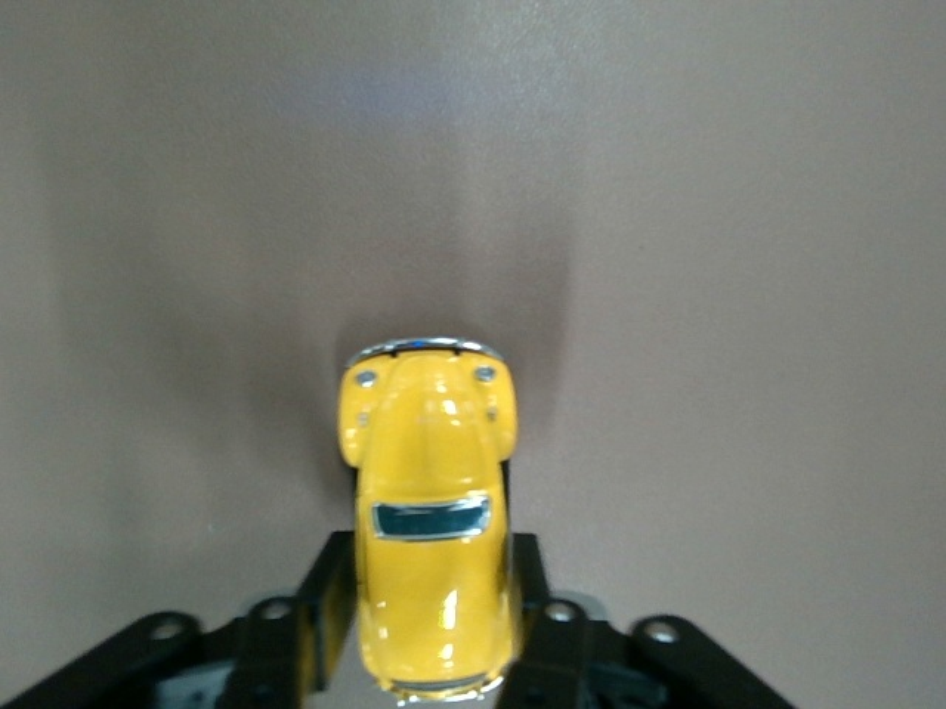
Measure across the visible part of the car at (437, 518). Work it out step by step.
Actual span: about 3.8 cm
Endpoints: (355, 520), (508, 517)
Span in the image = sqrt((508 - 355)^2 + (520 - 517)^2) = 153 px
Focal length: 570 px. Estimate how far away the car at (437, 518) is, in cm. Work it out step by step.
Depth = focal length * actual span / span in the image = 570 * 3.8 / 153 = 14.2 cm
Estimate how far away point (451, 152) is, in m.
0.15
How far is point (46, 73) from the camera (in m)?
0.14
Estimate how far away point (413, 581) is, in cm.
13.8
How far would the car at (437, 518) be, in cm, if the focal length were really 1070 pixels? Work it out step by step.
Depth = focal length * actual span / span in the image = 1070 * 3.8 / 153 = 26.6 cm
